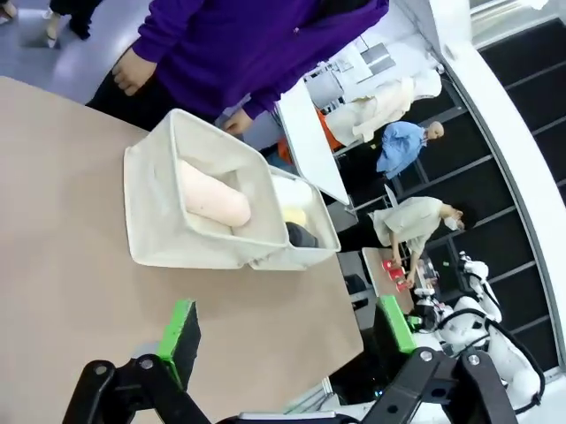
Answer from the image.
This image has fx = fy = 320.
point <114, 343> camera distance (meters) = 0.38
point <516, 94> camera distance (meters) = 3.56
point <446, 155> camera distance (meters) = 4.39
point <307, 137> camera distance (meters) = 1.58
